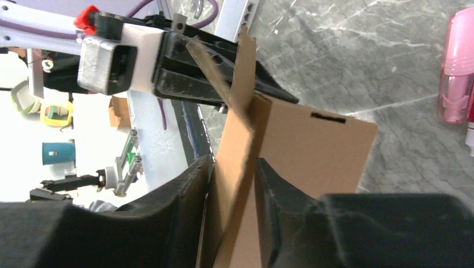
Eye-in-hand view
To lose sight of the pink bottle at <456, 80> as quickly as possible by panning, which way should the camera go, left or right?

left

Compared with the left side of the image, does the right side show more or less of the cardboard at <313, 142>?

more

